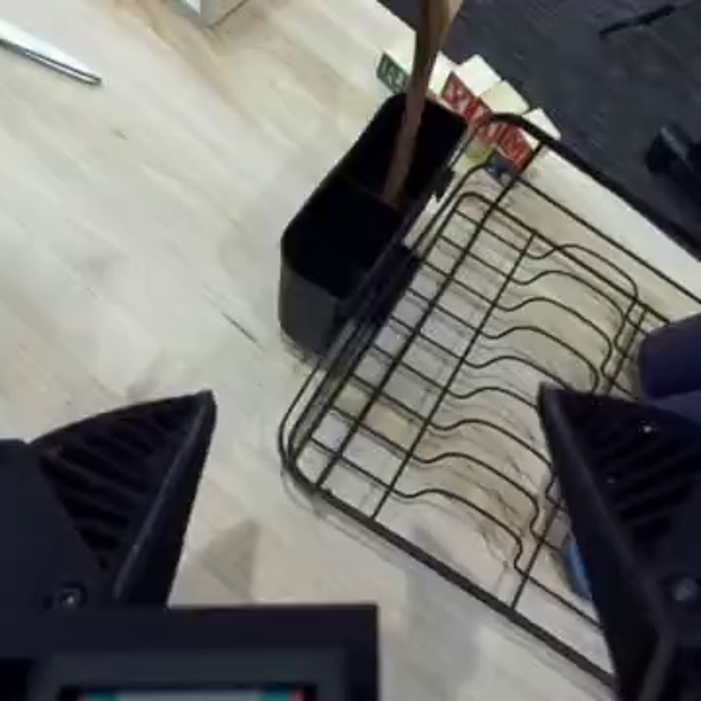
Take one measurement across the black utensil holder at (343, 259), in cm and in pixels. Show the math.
True size ≈ 17.5 cm
Opposite edges: (287, 334), (452, 114)
Apparent size = sqrt((452 - 287)^2 + (334 - 114)^2) = 275 px
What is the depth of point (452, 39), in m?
1.819
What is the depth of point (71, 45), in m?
0.544
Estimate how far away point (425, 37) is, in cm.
41.0
